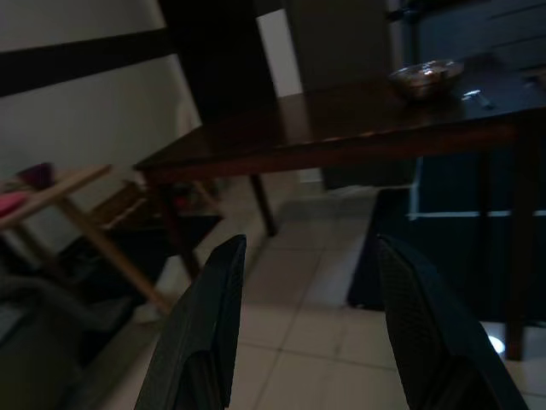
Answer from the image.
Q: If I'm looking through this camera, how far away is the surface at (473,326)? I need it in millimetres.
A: 72
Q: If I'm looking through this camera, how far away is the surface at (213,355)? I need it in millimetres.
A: 69
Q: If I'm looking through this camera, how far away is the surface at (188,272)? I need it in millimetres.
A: 1089
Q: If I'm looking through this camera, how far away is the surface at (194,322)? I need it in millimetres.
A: 72
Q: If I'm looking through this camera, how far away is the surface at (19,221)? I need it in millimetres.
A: 808
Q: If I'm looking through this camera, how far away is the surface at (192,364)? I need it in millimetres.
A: 66
